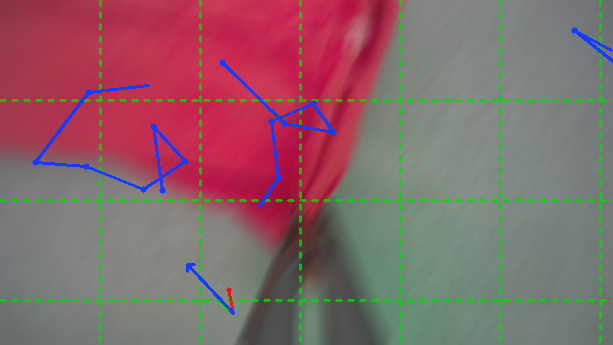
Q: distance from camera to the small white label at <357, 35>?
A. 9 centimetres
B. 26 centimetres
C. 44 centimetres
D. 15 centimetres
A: A
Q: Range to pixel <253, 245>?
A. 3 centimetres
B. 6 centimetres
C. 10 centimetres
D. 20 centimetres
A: C
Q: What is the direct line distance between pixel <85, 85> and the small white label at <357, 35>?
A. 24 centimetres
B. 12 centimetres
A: B
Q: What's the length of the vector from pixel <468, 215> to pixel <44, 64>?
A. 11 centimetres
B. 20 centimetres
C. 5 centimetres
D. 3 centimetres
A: B
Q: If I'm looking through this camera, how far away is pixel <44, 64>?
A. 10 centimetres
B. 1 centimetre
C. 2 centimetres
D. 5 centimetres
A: A
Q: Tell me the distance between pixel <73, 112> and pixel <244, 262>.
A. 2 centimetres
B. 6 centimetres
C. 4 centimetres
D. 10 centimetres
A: D
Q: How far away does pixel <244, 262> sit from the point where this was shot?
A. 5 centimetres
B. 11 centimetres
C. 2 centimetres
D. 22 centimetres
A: B
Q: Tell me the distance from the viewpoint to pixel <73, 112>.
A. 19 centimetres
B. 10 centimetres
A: B
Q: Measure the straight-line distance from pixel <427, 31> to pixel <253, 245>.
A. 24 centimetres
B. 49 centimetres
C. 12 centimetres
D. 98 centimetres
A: C
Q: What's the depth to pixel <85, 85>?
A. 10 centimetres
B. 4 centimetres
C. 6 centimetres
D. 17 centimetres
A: A
